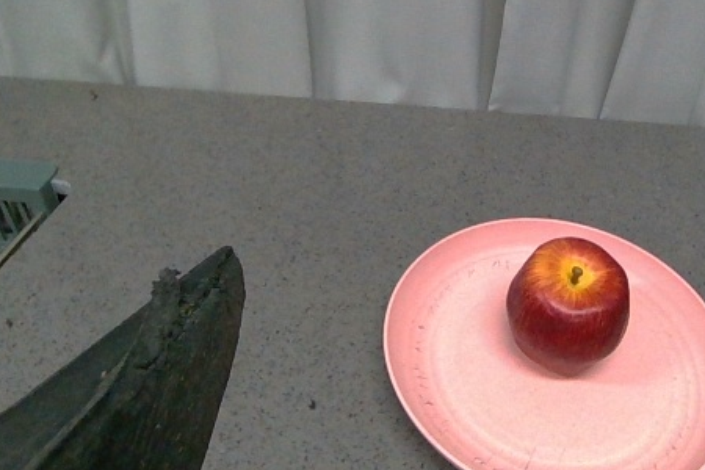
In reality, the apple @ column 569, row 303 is 7 centimeters wide.
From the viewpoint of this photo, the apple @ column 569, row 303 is 38 centimeters away.
